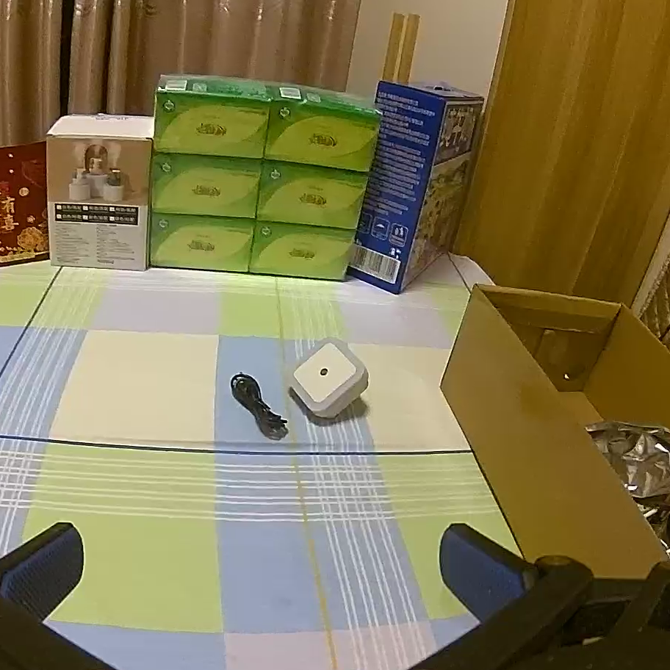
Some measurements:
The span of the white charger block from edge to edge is 67 millimetres.
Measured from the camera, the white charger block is 498 millimetres away.
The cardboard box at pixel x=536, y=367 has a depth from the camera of 390 millimetres.
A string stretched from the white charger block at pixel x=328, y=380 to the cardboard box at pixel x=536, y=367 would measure 187 millimetres.
